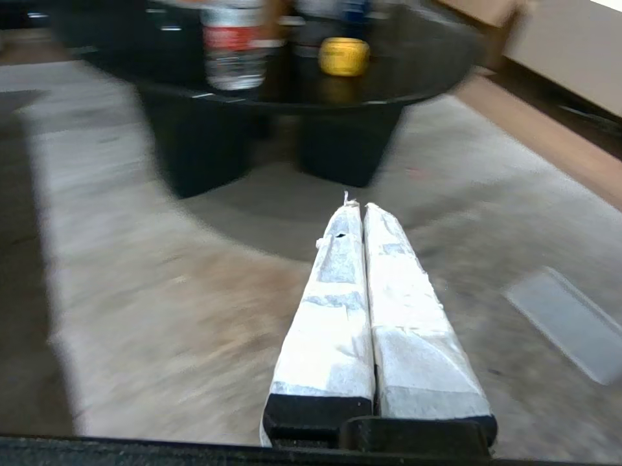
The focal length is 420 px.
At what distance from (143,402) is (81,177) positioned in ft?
2.237

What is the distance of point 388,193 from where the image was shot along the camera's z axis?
3.984ft

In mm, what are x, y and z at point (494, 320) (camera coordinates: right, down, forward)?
(412, 196, 923)

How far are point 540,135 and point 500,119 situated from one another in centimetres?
16.3

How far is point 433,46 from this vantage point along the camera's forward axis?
90.2cm

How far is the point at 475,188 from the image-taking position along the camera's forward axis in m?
1.283

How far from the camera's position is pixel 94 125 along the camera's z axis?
130.9 centimetres

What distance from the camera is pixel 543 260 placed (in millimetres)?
1077

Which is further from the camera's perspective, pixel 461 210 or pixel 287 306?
pixel 461 210

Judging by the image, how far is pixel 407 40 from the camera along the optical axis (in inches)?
35.74

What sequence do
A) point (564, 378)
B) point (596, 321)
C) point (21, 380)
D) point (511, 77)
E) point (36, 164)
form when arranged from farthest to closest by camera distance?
1. point (511, 77)
2. point (36, 164)
3. point (596, 321)
4. point (564, 378)
5. point (21, 380)

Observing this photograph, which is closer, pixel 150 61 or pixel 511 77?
pixel 150 61

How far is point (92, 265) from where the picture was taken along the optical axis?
92.1 cm

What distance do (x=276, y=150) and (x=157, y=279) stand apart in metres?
0.580

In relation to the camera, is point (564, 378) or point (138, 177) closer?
point (564, 378)

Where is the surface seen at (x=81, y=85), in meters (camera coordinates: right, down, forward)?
(-0.801, -0.514, 1.477)

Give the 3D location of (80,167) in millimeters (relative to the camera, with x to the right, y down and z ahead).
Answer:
(-632, -180, 1159)

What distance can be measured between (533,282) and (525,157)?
624 mm

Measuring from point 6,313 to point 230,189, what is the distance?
569 mm

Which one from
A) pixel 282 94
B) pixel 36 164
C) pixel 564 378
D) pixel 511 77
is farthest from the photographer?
pixel 511 77

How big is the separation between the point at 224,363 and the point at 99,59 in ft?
1.856

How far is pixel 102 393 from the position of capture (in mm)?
728

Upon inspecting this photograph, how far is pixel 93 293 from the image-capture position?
87.2cm
